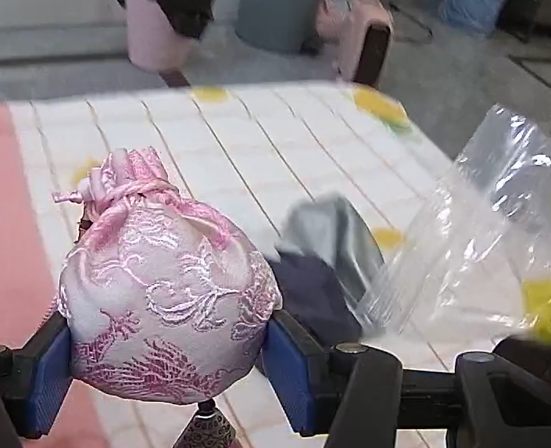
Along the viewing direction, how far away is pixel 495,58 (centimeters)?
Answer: approx. 223 centimetres
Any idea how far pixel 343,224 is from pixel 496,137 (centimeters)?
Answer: approx. 19 centimetres
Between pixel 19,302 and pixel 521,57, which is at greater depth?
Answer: pixel 521,57
